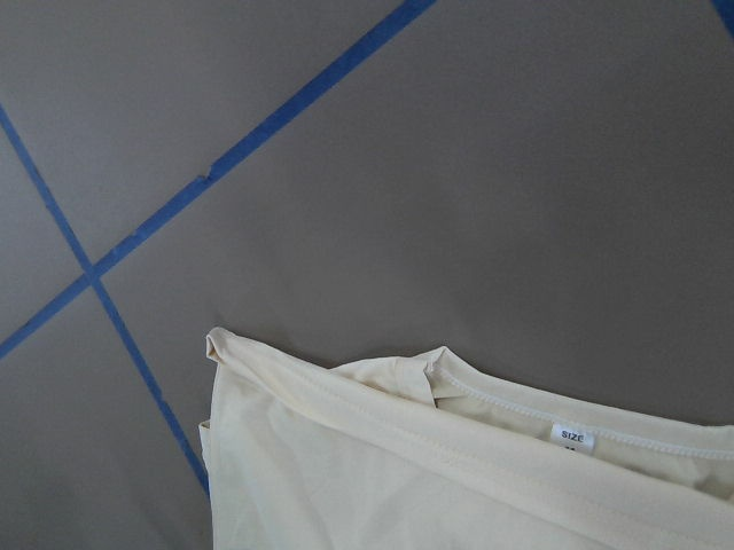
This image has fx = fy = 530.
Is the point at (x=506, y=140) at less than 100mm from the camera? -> no
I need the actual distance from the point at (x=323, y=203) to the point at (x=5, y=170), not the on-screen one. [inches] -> ~10.4in
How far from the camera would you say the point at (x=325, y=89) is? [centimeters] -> The camera is 28.2cm from the point at (x=325, y=89).
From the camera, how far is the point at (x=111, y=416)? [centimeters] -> 39.9cm or so.
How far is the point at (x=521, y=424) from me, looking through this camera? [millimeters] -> About 277mm.
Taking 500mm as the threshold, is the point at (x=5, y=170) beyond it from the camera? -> no
